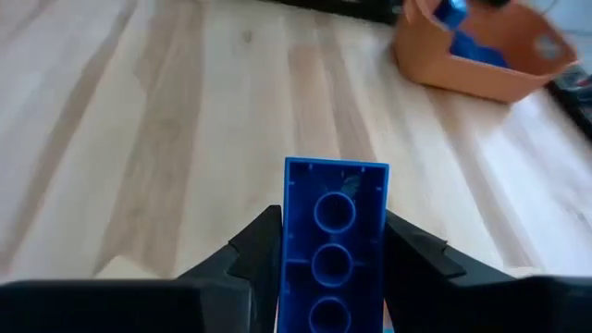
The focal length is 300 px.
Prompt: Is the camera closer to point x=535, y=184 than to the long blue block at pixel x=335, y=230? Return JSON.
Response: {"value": false}

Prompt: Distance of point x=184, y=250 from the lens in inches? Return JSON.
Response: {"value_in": 7.9}

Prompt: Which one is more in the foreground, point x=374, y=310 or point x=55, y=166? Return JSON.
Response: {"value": "point x=374, y=310"}

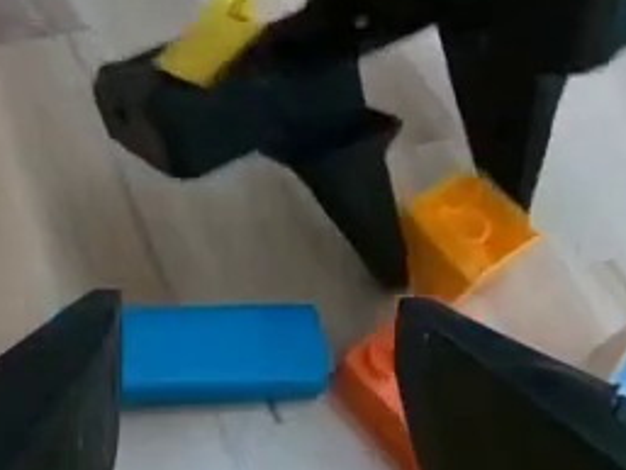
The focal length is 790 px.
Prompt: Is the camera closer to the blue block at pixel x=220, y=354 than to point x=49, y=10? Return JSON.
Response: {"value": true}

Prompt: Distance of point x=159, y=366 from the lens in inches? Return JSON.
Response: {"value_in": 8.4}

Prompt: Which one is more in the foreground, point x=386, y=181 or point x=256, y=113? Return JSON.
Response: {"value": "point x=256, y=113"}

